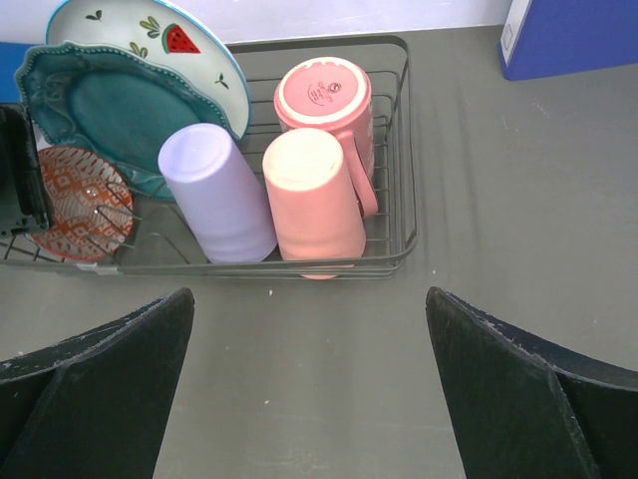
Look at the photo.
Quick one: the lavender cup relative to the gripper fingertips, in mm, axes x right, y down, z forward?

(-78, -58, 157)

